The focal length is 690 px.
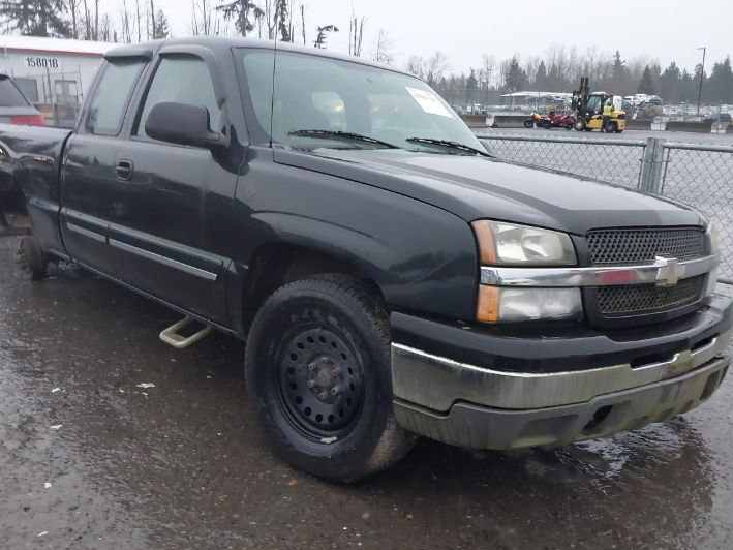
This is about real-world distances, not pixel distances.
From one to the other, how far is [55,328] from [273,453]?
2378 mm

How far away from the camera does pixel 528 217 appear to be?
7.89ft

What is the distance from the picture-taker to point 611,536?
265 cm

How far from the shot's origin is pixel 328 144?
3296 millimetres

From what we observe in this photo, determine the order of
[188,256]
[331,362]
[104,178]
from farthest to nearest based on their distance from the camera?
[104,178] → [188,256] → [331,362]

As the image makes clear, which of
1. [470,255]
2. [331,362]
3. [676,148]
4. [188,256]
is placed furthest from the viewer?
[676,148]

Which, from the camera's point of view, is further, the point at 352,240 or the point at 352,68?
the point at 352,68

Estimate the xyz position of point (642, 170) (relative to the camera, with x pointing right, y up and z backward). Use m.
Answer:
(2.32, 0.88, -5.83)

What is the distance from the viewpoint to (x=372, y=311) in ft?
8.51

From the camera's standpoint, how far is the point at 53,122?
16529mm

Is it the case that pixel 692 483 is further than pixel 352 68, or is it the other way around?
pixel 352 68

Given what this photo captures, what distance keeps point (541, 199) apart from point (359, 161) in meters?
0.77

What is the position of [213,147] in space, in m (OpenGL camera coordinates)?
(-0.72, 0.60, -3.21)

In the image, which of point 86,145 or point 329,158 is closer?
point 329,158

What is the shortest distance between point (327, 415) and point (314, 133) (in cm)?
137

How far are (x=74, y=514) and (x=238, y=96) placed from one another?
6.54ft

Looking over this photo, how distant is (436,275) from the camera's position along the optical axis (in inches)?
93.6

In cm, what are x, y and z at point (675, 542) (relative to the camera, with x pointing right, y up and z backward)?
(117, -102, -263)

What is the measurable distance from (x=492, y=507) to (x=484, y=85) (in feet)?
252

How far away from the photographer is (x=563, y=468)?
3146mm

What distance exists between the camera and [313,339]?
112 inches

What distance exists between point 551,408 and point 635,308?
57 cm

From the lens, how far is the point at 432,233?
94.2 inches
